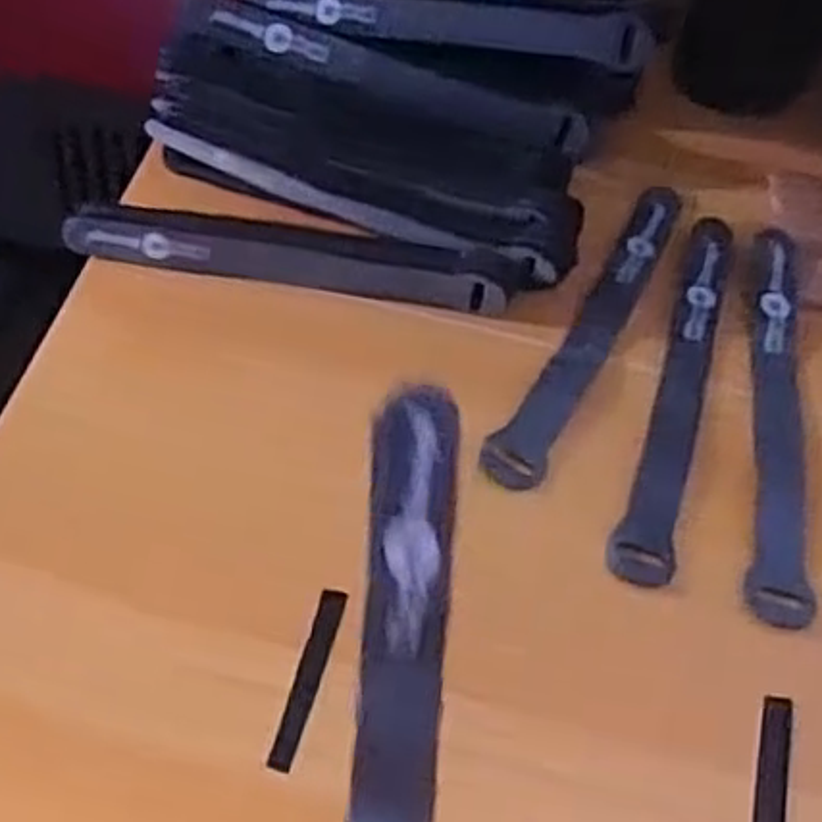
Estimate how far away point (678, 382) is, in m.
0.486
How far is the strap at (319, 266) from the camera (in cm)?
51.1
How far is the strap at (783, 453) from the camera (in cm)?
47.9
